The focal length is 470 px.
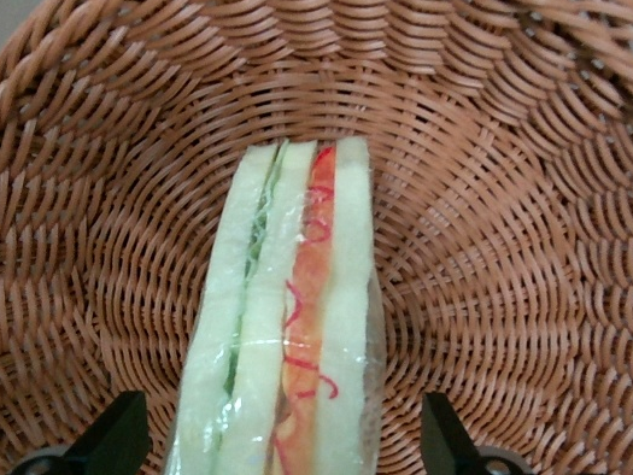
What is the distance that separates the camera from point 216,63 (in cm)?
17.6

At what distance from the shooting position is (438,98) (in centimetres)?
17.7

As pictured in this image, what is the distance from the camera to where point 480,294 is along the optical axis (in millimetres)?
192

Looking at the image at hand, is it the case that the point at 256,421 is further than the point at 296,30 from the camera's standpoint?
No

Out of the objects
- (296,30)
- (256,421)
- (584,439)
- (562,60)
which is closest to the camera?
(256,421)

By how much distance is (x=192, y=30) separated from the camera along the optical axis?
0.16 meters

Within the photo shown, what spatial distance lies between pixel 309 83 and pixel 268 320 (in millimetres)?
97

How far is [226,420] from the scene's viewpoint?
0.389 ft

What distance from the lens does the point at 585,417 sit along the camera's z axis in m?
0.19

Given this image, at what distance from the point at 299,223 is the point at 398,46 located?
75mm

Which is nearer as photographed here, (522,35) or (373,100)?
(522,35)

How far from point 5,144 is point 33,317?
7.7 cm

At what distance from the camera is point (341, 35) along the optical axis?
16.7 cm

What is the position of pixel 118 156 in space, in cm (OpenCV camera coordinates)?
(-8.2, -3.4, 19.5)

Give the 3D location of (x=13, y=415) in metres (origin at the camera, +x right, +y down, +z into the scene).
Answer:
(-0.127, 0.075, 0.194)

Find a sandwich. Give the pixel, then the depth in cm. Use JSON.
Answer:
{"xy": [283, 353], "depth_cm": 12.5}

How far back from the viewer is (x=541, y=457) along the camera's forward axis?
0.661 feet

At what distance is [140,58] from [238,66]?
0.116 ft
